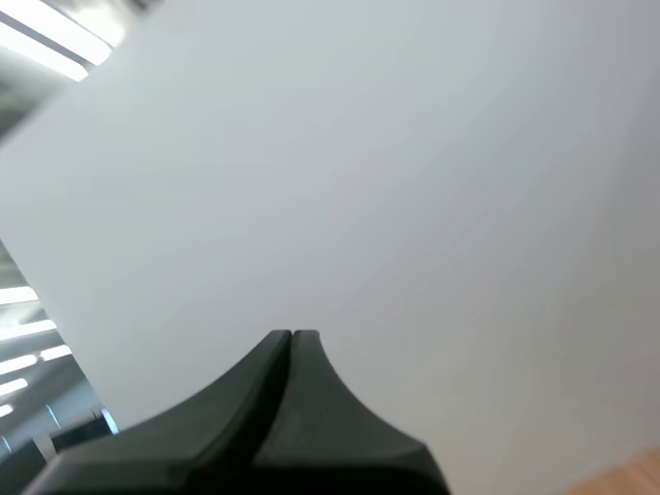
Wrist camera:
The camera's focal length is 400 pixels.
Is the gap between the camera and the spot at pixel (613, 481) smaller than 90 cm? Return a boolean.
=> true
Tell me how far into the scene the spot at pixel (41, 355) sits, measured from the camera. In centimetres, please. No need to be exact. Leave out the unit.
=> 375
Guess how far the spot at pixel (369, 187) is from the lens. In centimetres, please. No need to be exact. Leave out the unit.
=> 48
Tell me if the spot at pixel (55, 363) is farther away than the spot at pixel (300, 293). Return a boolean.
=> true
Find the distance between the spot at pixel (559, 292) and the camera. In centimetres, please. No need to be exact. Leave out the unit.
=> 44
